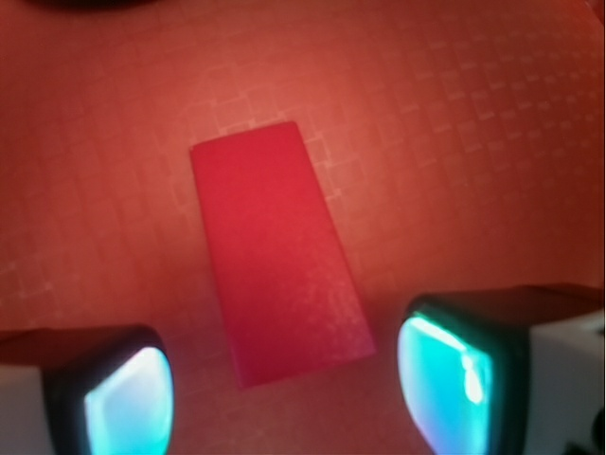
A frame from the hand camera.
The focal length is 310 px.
How far away does the wedge at (276,250) sit from the point where this was shot?
7.2 cm
How far away does the spot at pixel (30,127) sit from the point where this was shot?
7.8 cm
Is the spot at pixel (206,353) less than 10 cm from the camera?
yep
